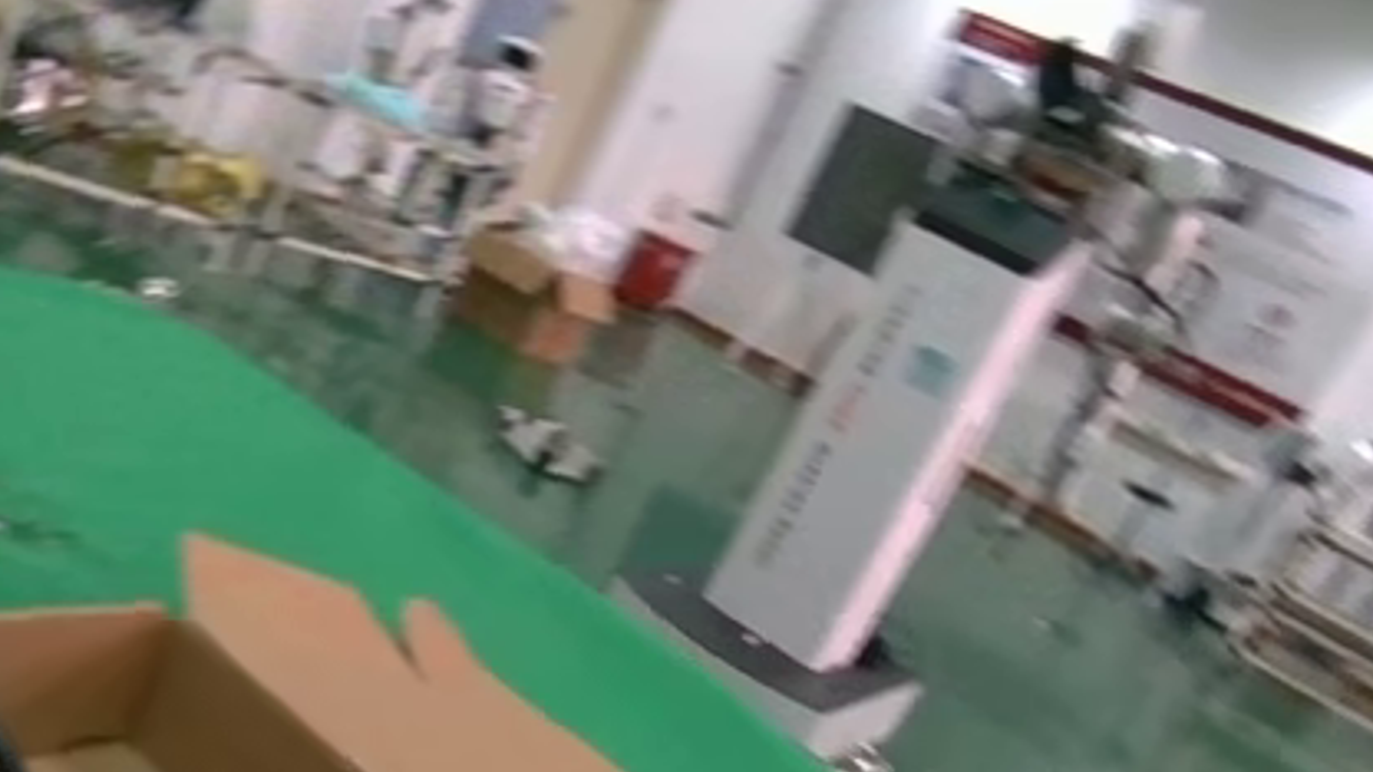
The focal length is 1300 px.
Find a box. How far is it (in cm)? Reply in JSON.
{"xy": [533, 305], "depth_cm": 553.1}
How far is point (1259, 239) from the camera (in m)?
5.96
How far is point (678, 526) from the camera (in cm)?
412.3
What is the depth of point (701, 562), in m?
3.90
